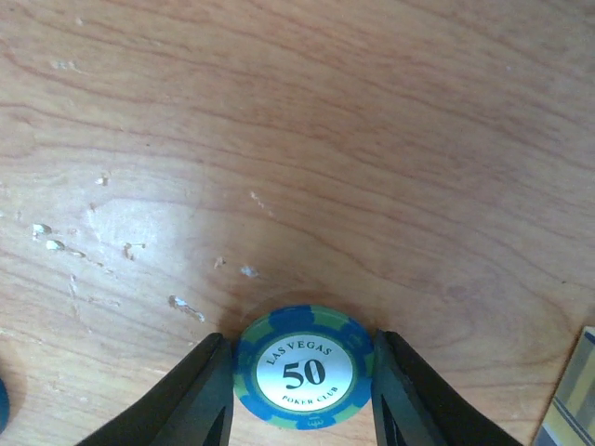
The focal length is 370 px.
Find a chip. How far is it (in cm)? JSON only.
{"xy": [304, 358], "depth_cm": 8.8}
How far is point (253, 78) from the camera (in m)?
0.075
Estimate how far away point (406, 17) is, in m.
0.071
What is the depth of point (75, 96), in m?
0.076
